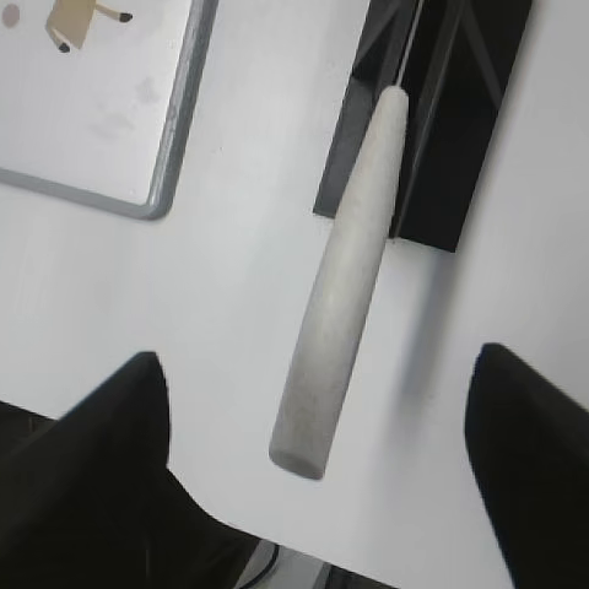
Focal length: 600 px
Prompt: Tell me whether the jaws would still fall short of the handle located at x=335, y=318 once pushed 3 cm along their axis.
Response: Yes

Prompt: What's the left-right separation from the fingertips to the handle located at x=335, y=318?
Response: I'd say 0.6 cm to the right.

